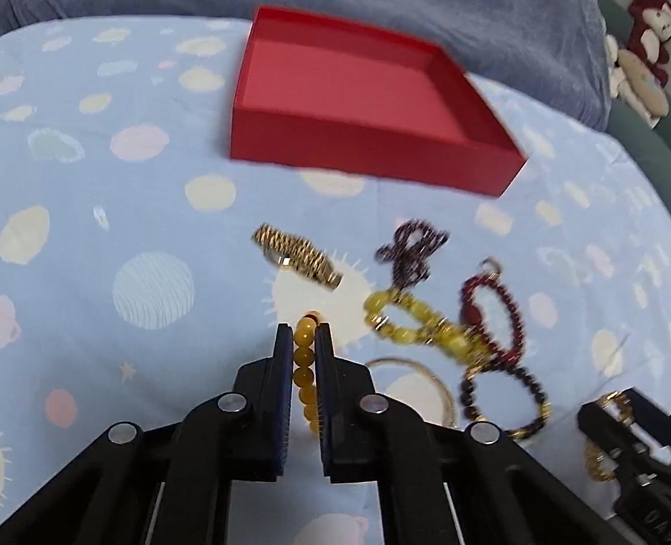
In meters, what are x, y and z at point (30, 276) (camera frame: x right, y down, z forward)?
(-0.176, 0.007, 0.153)

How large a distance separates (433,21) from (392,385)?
3.227 ft

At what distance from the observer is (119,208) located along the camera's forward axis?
197mm

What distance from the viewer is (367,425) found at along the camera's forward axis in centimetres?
7.2

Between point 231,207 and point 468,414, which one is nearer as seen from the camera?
point 468,414

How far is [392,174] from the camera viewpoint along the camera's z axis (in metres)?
0.269

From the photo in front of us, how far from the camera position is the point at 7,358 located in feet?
0.415

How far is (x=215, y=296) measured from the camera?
7.34 inches

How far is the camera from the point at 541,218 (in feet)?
1.022

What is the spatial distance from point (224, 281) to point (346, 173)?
12.9cm

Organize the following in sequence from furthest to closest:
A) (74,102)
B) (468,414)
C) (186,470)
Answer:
(74,102), (468,414), (186,470)

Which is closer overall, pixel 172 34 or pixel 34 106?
pixel 34 106

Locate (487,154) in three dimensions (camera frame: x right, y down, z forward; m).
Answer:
(0.123, -0.090, 0.256)

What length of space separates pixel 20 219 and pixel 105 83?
0.179 meters

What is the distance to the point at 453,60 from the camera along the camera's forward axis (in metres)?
0.363

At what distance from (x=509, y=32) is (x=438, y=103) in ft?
3.170

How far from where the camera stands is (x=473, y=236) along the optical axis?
26.6 cm
